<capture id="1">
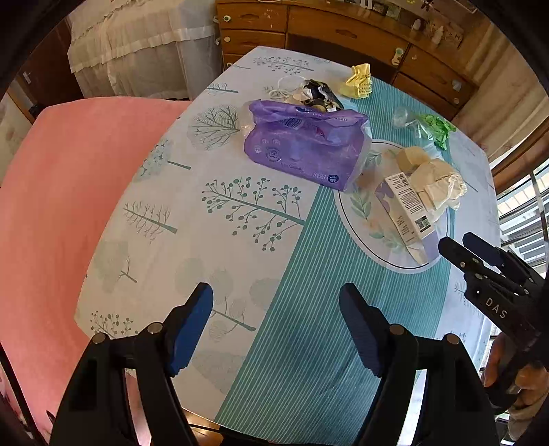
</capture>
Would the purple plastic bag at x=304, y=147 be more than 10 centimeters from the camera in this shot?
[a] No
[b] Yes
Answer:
[b]
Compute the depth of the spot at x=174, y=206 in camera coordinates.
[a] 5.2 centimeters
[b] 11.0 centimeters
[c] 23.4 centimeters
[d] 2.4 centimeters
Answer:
[c]
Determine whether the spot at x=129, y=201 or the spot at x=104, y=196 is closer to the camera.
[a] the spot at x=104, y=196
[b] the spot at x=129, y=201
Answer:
[b]
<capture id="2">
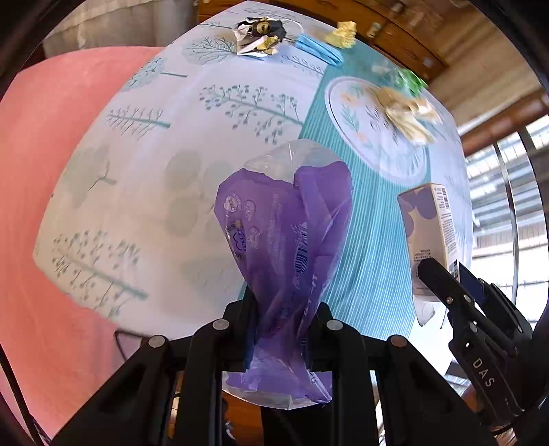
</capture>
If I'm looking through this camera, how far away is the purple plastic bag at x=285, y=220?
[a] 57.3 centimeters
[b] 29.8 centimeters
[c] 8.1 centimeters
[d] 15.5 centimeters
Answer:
[c]
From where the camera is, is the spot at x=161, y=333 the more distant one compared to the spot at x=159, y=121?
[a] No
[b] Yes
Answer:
[a]
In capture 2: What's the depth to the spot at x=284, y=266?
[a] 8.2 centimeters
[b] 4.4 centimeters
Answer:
[a]
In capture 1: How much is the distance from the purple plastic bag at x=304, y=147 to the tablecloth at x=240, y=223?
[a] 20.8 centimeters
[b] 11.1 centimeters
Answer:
[b]
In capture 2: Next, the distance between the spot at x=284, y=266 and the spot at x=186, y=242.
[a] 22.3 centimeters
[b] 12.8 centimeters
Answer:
[b]
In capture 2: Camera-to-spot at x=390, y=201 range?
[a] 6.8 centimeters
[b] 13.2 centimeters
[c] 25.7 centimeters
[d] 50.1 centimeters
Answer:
[c]
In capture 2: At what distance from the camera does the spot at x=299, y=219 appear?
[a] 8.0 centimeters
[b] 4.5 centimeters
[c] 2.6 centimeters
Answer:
[a]
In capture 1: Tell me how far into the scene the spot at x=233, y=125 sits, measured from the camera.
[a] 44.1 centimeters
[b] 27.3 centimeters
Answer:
[b]
